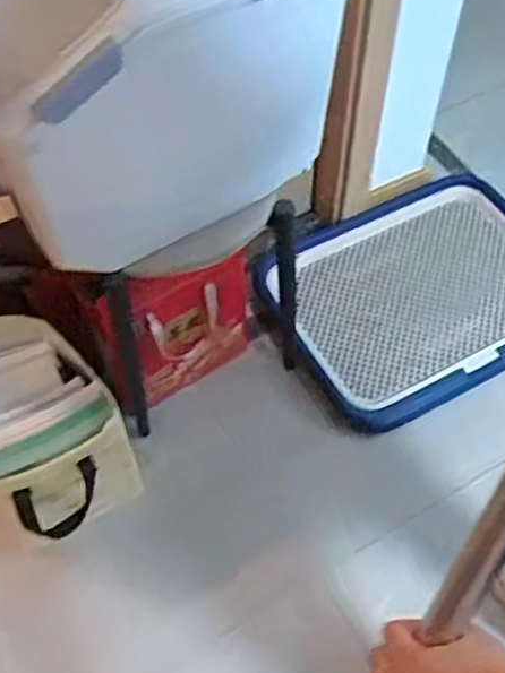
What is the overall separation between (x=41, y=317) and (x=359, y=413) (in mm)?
585

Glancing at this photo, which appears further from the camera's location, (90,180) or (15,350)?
(15,350)

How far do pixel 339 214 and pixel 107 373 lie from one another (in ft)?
2.14

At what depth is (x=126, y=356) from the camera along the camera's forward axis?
1234 mm

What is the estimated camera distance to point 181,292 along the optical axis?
1.17m

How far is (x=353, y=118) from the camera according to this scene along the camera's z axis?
1441 millimetres

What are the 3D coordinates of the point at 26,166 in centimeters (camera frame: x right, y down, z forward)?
(-22.8, -17.1, 76.6)

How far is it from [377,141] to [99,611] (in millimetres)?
1022

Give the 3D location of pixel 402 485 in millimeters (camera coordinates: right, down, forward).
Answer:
(268, 266, 1273)

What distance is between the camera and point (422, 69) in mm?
1380

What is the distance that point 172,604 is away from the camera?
116.4 centimetres

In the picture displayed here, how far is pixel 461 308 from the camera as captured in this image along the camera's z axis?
1.44 m

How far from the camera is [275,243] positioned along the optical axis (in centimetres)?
143.1

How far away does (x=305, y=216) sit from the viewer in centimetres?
157.4

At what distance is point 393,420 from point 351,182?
524 mm

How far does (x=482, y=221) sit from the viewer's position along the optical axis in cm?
154.9

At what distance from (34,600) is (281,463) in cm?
46.3

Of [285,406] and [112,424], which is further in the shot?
[285,406]

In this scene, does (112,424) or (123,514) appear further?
(123,514)

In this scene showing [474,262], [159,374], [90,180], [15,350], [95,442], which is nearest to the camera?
[90,180]

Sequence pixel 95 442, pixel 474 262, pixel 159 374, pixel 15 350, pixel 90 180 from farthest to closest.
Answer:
pixel 474 262, pixel 159 374, pixel 15 350, pixel 95 442, pixel 90 180

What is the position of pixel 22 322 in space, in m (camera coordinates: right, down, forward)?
(-0.344, -0.018, 1.120)

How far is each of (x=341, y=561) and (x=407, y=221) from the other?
0.74 metres
